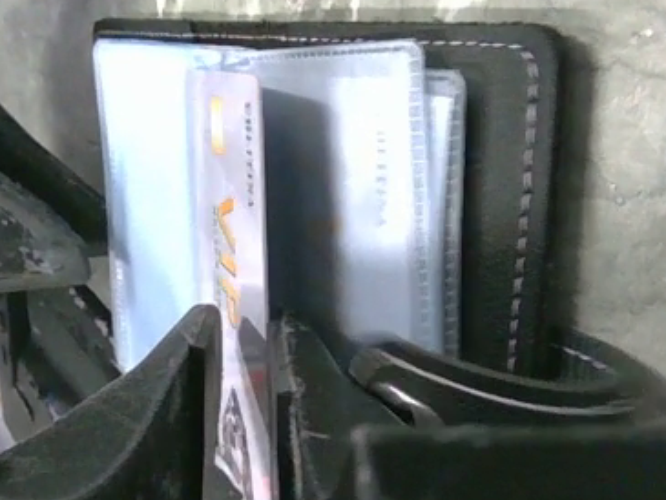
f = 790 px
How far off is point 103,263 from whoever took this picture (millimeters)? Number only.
263
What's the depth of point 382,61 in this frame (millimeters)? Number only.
123
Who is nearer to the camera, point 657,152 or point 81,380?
point 657,152
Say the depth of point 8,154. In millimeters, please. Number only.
228
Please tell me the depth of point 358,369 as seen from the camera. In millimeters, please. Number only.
126
